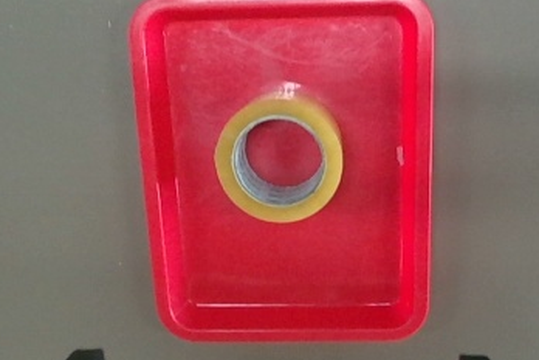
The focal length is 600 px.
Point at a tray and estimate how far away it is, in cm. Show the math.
Pixel: (158, 287)
Edge pixels: (141, 168), (432, 164)
Apparent span = sqrt((432 - 141)**2 + (168 - 164)**2) = 291 px
Physical span ~ 26.8 cm
Depth = focal length * physical span / apparent span = 600 * 26.8 / 291 = 55.3 cm
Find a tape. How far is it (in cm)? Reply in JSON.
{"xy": [281, 159], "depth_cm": 57.5}
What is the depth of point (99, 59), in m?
0.558
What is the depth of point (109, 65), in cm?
55.9
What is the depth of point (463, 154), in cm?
56.7
